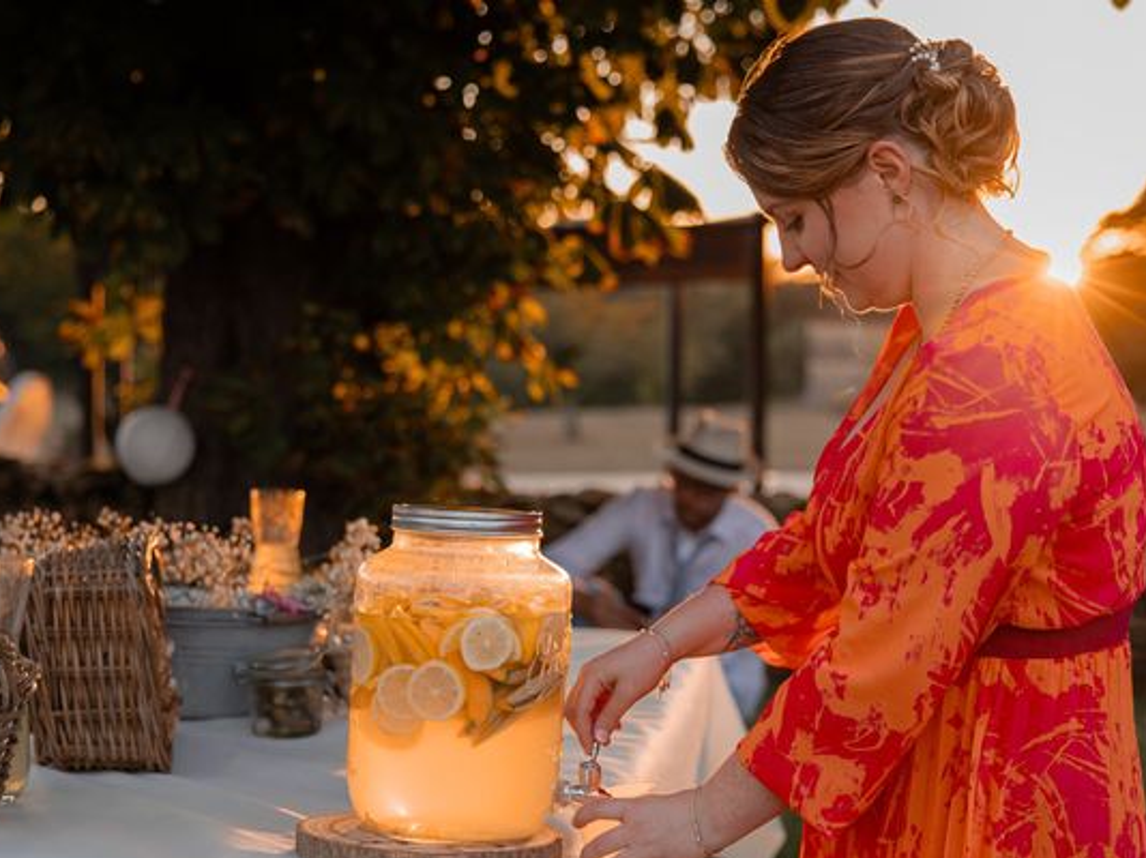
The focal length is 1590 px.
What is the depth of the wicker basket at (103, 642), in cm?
183.5
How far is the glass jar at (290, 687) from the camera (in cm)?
216.8
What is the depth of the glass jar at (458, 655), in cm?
144.0
